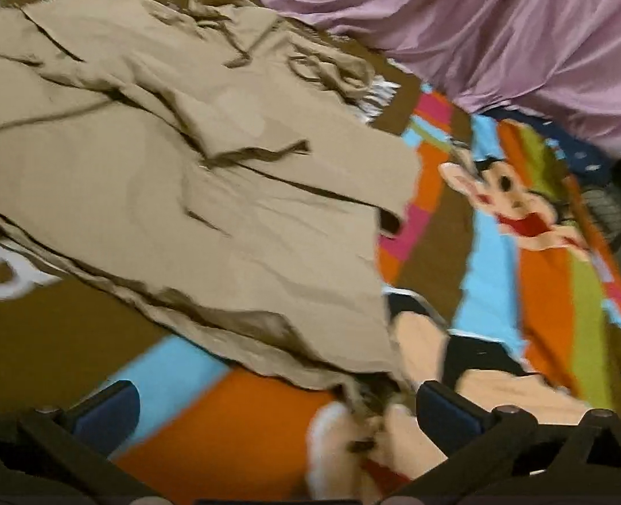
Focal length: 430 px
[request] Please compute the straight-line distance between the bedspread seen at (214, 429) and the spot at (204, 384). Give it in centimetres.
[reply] approx. 2.2 centimetres
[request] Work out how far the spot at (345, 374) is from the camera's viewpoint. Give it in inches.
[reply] approx. 7.9 inches
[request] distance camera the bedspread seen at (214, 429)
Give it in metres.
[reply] approx. 0.162 metres
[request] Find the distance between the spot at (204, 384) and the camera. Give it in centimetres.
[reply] approx. 17.7 centimetres
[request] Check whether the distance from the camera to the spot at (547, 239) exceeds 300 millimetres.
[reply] yes
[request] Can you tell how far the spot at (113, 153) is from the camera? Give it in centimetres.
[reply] approx. 28.8 centimetres
